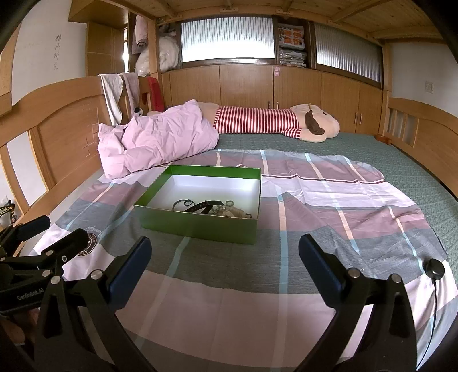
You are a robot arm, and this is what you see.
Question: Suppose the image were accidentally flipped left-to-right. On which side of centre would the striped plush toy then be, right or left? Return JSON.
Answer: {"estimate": "left"}

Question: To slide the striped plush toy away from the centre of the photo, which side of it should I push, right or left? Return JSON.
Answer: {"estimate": "left"}

